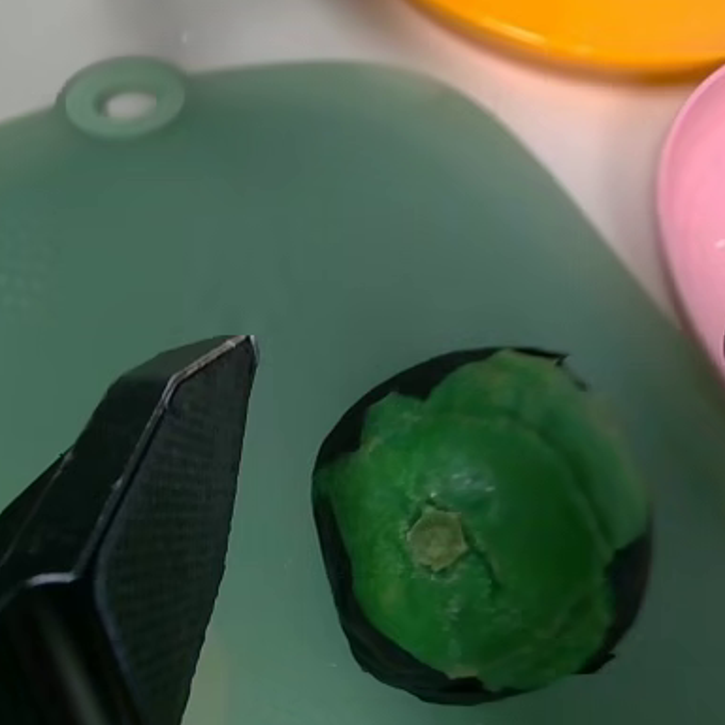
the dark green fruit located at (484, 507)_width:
5.3 cm
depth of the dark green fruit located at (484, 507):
11.3 cm
